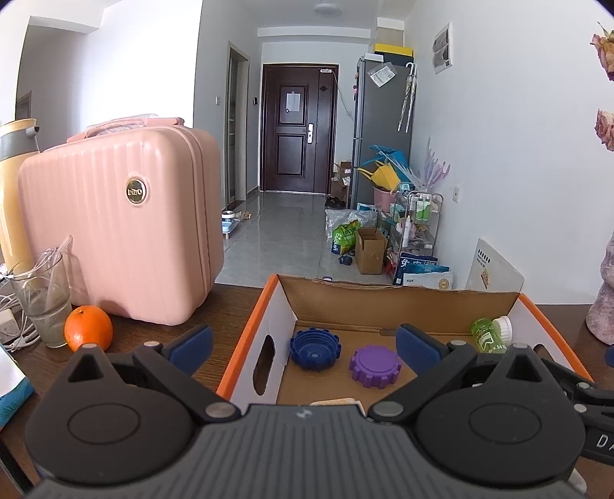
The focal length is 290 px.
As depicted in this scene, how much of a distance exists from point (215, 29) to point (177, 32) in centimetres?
46.1

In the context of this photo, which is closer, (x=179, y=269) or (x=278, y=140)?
(x=179, y=269)

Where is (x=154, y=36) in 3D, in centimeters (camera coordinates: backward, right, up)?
(-182.2, -142.1, 206.3)

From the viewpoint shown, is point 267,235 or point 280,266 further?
point 267,235

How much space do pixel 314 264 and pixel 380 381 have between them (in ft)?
6.684

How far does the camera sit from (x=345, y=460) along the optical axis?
44 mm

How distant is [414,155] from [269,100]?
2700 millimetres

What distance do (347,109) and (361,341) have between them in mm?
4365

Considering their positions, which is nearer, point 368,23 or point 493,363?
point 493,363

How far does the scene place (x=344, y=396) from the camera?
0.253m

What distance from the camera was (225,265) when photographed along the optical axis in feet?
7.265

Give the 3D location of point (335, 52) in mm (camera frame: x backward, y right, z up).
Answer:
(-3549, 458, 3087)

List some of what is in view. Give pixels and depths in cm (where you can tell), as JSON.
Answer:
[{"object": "pink suitcase", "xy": [123, 227], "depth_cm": 26.0}, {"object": "orange-rimmed cardboard box", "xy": [399, 298], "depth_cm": 32.3}, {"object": "blue gear-shaped lid", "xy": [316, 348], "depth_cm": 29.0}, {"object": "purple gear-shaped lid", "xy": [375, 365], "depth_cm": 26.8}, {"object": "green bottle", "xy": [488, 335], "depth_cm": 28.7}, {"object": "glass", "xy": [40, 303]}]

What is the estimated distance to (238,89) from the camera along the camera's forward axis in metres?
3.347

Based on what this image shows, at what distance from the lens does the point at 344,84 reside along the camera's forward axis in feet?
12.427

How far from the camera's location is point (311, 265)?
227.2 centimetres

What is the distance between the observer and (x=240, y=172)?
3.712m

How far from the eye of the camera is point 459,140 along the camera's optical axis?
1461mm
